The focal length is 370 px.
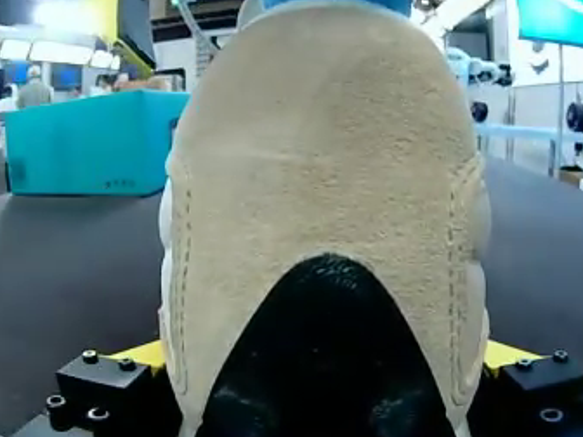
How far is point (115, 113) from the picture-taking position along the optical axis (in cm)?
43.3

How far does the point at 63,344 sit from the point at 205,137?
160 mm

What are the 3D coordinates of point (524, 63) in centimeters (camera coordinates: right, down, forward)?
(291.3, -194.8, 364.2)

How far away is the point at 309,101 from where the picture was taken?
0.201ft

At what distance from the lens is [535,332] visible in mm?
152

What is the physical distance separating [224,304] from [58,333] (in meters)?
0.160

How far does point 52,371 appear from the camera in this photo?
13.4cm

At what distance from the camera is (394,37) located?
6.0cm

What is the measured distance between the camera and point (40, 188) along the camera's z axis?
48.3 cm

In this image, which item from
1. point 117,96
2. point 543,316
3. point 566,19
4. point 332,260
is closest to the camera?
point 332,260

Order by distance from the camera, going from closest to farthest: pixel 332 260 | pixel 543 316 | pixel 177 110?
pixel 332 260 → pixel 543 316 → pixel 177 110

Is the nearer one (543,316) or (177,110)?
(543,316)

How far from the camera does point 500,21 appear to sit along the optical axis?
4141 millimetres

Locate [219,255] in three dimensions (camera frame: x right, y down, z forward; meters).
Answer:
(-0.013, 0.007, 0.064)

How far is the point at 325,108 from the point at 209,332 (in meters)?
0.045

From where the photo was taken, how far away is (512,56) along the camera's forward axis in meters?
3.928

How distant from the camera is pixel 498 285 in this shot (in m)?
0.205

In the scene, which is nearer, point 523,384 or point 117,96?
point 523,384

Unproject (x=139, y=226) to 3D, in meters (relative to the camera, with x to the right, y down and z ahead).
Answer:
(-0.151, 0.009, 0.343)

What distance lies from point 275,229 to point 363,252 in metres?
0.015

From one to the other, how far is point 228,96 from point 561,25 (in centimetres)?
156.2

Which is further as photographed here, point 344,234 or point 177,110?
point 177,110
